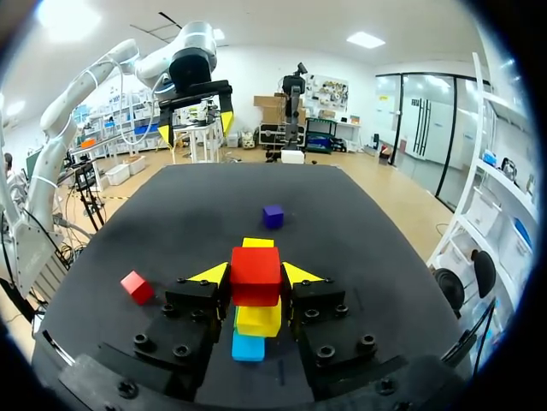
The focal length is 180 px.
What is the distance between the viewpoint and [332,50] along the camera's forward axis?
3014mm

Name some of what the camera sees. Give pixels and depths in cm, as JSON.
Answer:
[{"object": "yellow cube", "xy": [258, 319], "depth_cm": 10.4}]

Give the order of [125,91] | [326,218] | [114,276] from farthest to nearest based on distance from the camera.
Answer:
[125,91] > [326,218] > [114,276]

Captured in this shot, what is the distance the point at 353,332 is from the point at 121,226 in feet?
1.398

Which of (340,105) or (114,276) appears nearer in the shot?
(114,276)

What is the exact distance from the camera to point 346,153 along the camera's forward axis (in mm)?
3872

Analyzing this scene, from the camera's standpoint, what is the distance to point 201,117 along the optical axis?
6.360 feet

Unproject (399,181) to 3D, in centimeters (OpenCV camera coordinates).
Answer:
(254.1, -32.8, 259.9)

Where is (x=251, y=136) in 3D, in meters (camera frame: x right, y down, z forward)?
(-0.205, -1.335, 3.714)

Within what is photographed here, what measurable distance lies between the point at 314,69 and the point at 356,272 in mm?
4656

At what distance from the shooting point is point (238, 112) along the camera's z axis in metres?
3.837

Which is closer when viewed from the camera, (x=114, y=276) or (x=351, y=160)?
(x=114, y=276)

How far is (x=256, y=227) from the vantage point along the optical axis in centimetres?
33.5

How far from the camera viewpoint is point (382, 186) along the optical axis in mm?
2354

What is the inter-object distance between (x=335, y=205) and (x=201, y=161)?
2.747 meters

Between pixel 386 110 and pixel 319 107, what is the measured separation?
1.837 meters

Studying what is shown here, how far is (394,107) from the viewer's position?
3049mm

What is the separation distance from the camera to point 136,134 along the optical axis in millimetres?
3553
